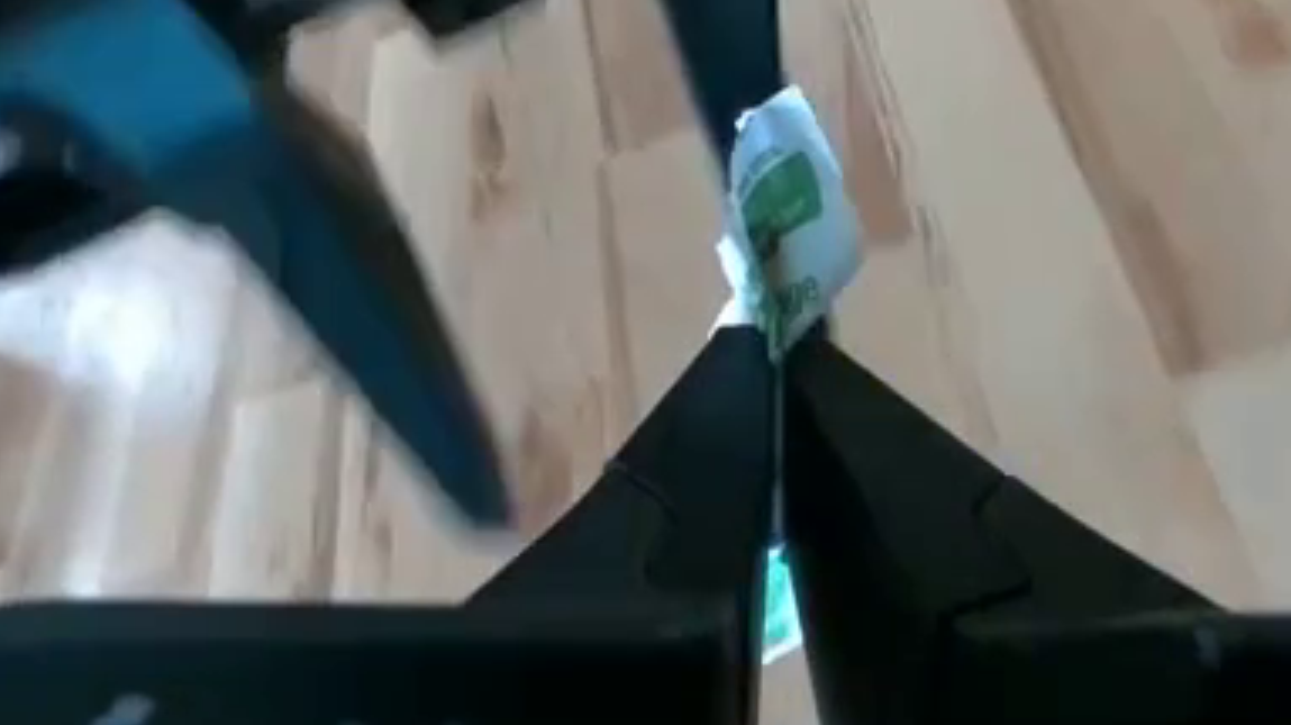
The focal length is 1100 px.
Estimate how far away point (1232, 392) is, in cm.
22.7
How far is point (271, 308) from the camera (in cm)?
36.5
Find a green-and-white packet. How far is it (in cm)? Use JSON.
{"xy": [790, 247], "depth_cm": 10.0}
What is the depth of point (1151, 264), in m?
0.250
